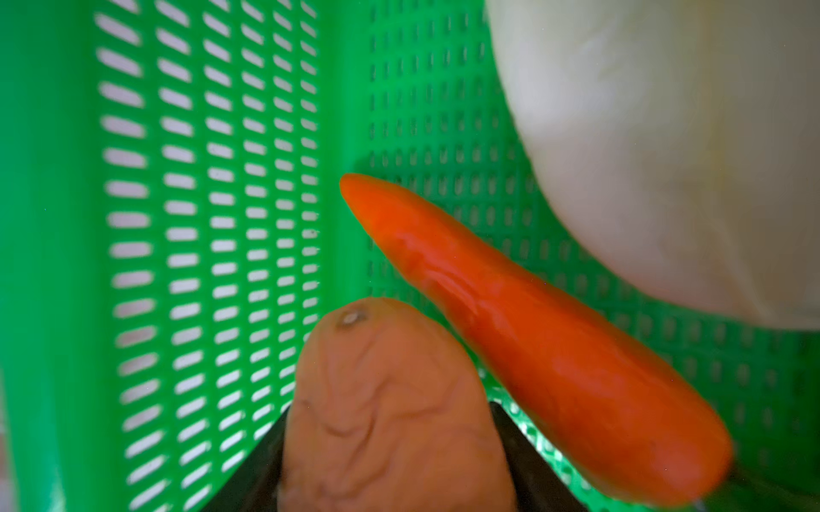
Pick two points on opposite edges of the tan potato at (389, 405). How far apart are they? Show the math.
True size ≈ 5.1 cm
Endpoints: (292, 405), (487, 405)
Apparent size = 487 - 292 = 195 px
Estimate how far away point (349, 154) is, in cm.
13.3
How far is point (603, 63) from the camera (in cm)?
5.2
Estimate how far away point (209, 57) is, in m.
0.087
